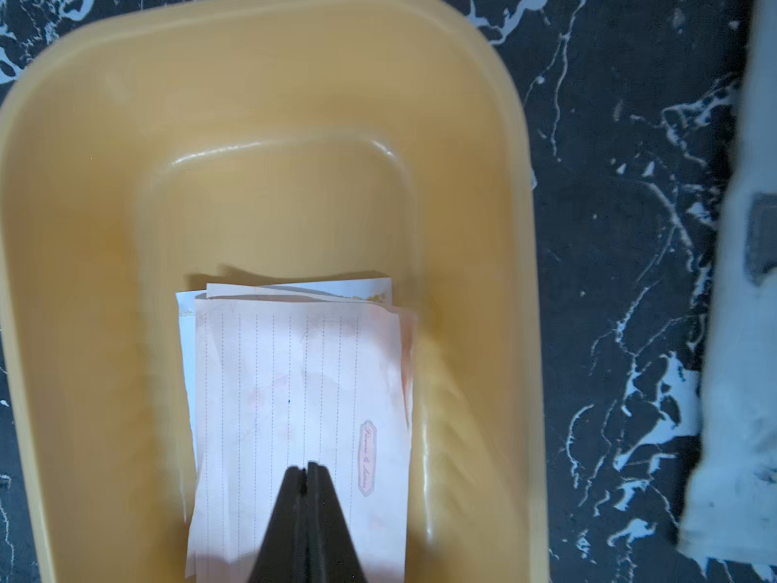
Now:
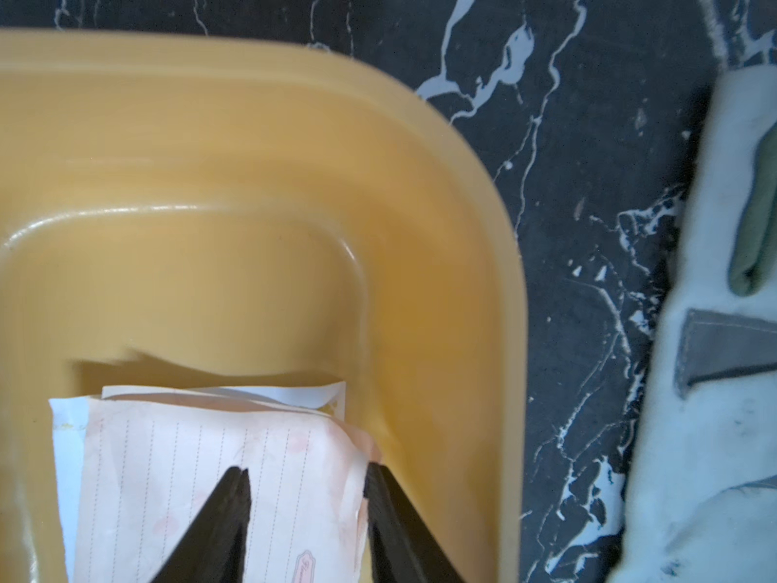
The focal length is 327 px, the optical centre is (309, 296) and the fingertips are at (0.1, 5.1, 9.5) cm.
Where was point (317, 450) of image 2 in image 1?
[366, 333]
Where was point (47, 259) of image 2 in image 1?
[178, 192]
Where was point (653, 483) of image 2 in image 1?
[730, 373]
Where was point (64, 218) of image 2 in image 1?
[189, 159]
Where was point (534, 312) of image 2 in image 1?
[578, 212]
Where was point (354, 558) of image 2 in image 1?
[405, 416]
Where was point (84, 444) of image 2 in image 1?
[196, 331]
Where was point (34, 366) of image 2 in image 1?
[168, 274]
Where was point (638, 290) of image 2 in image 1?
[694, 181]
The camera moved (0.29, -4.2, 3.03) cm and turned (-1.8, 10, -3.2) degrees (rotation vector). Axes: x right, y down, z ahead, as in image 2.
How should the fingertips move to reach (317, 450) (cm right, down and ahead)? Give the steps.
Same point in image 1: (366, 333)
Lens distortion: small
Corrected for the turn = (366, 333) rotated by (1.8, -10, 3.2) degrees = (306, 324)
Disparity in y = 324 - 450 = -126 px
Pixels from centre = 324 - 296 = 28 px
Depth = (focal length × move down - pixels from centre × move ahead) / disparity = (327 × (-4.2) - 28 × 3.03) / (-126) = (-1373.4 - 84.84) / (-126) = -1458.24 / (-126) = 11.6 cm
Right of the camera ≈ 0.3 cm
Down from the camera ≈ 5.1 cm
Offset = (right, down, depth) - fingertips = (0.3, 5.1, 11.6) - (0.1, 5.1, 9.5) = (0.2, 0.0, 2.1) cm
Between the fingers? no
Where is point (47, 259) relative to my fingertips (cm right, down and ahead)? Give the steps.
Same point in image 1: (178, 192)
Lens distortion: small, but non-square pixels can throw off triangulation
Depth by eye ≈ 10.5 cm
Right of the camera = (x - centre x) × depth / focal length = (47 - 309) × 10.5 / 327 = -8.4 cm
Down from the camera = (y - centre y) × depth / focal length = (259 - 296) × 10.5 / 327 = -1.2 cm
Offset = (right, down, depth) - fingertips = (-8.4, -1.2, 10.5) - (0.1, 5.1, 9.5) = (-8.5, -6.3, 1.0) cm
Between the fingers? no
